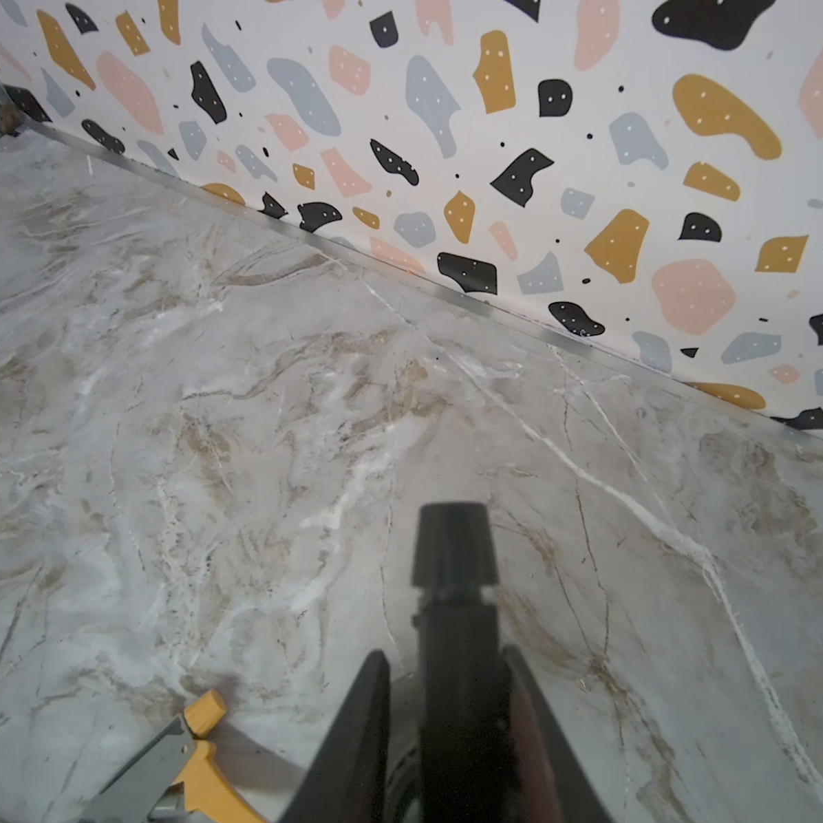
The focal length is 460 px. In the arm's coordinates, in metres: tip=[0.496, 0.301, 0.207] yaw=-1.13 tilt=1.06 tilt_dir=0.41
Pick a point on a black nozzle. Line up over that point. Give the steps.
Black nozzle: at (454, 572)
Going straight down, the gripper lands at: (447, 674)
Offset right in the picture ≈ 0.000 m
Offset up in the picture ≈ 0.011 m
Picture right, in the arm's axes = (cos(yaw), sin(yaw)) = (cos(-1.13), sin(-1.13)) = (0.427, -0.904)
Picture up, in the arm's axes = (-sin(yaw), cos(yaw)) = (0.904, 0.427)
Move = offset right × picture right + offset up × picture up = 0.000 × (0.427, -0.904) + 0.011 × (0.904, 0.427) = (0.010, 0.005) m
Goal = tip + move = (0.496, 0.301) + (0.010, 0.005) = (0.506, 0.306) m
Distance to move = √(0.010² + 0.005²) = 0.011 m
Already lined up (within 0.02 m)? 0.011 < 0.02, so yes
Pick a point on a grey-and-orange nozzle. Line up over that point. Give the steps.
Grey-and-orange nozzle: at (179, 773)
Going straight down, the gripper lands at: (447, 674)
Offset right in the picture ≈ -0.115 m
Offset up in the picture ≈ -0.023 m
Picture right, in the arm's axes = (cos(yaw), sin(yaw)) = (cos(-1.13), sin(-1.13)) = (0.427, -0.904)
Picture up, in the arm's axes = (-sin(yaw), cos(yaw)) = (0.904, 0.427)
Move = offset right × picture right + offset up × picture up = -0.115 × (0.427, -0.904) + (-0.023) × (0.904, 0.427) = (-0.070, 0.094) m
Goal = tip + move = (0.496, 0.301) + (-0.070, 0.094) = (0.426, 0.395) m
Distance to move = √((-0.070)² + 0.094²) = 0.117 m
Already lined up (within 0.02 m)? 0.117 ≥ 0.02, so no
